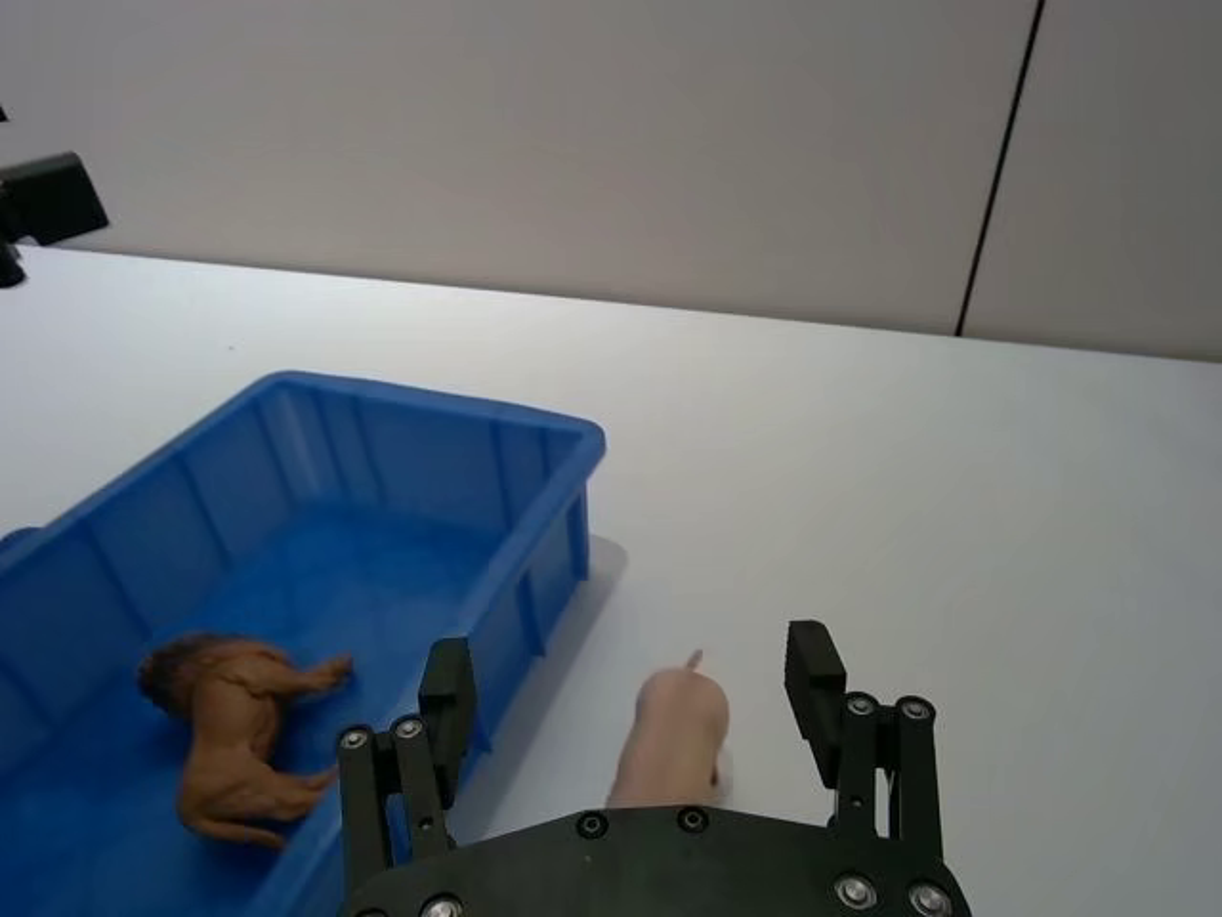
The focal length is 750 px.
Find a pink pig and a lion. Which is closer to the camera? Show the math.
Pink pig: pixel (669, 742), depth ≈ 22.1 cm
Lion: pixel (241, 726), depth ≈ 24.9 cm
Compare the depths: 22.1 < 24.9
Answer: pink pig
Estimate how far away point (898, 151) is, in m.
0.47
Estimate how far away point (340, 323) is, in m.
0.57
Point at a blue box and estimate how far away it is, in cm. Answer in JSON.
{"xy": [552, 447], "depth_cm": 32.6}
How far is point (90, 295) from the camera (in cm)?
62.7
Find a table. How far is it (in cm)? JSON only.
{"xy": [915, 480], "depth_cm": 39.7}
